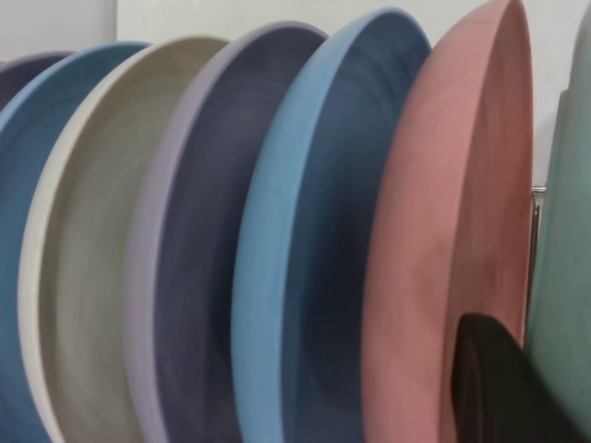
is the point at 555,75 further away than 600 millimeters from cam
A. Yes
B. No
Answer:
B
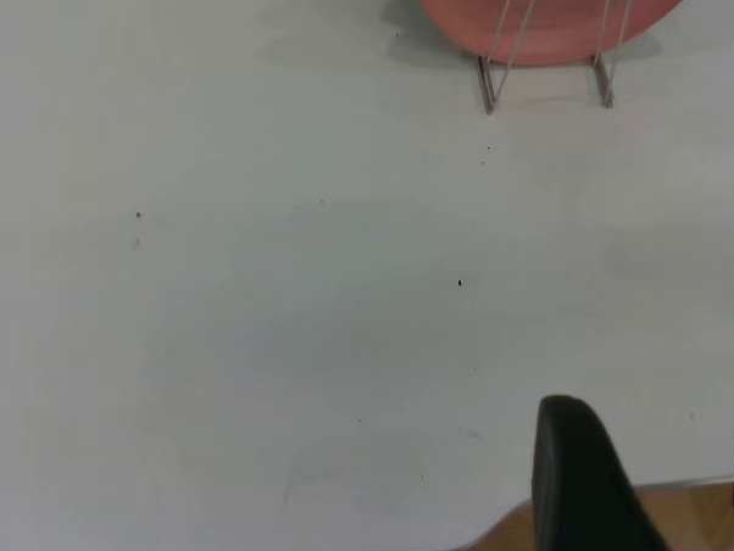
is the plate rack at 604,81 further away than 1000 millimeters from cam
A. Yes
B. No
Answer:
B
